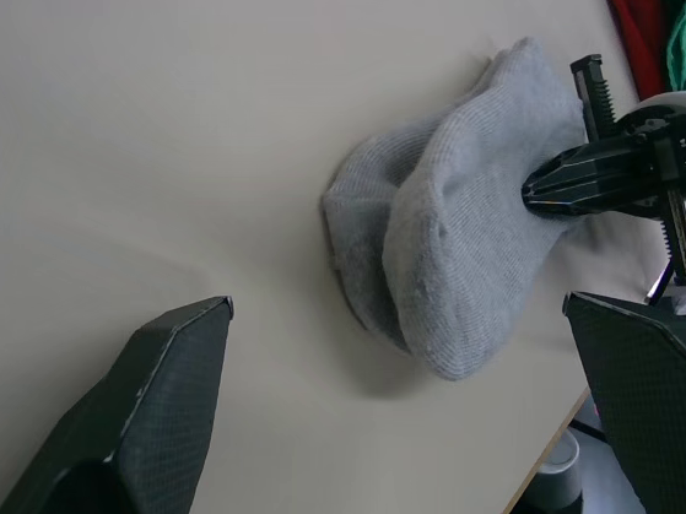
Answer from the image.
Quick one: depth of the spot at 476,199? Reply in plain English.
Roughly 6.1 inches.
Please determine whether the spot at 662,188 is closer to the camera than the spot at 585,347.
no
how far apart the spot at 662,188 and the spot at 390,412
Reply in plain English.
My estimate is 6.6 inches.
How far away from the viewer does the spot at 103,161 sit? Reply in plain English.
3.7 inches, roughly.
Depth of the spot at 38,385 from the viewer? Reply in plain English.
I'd say 3.2 inches.
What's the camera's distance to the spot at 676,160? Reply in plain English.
It's 8.1 inches away.
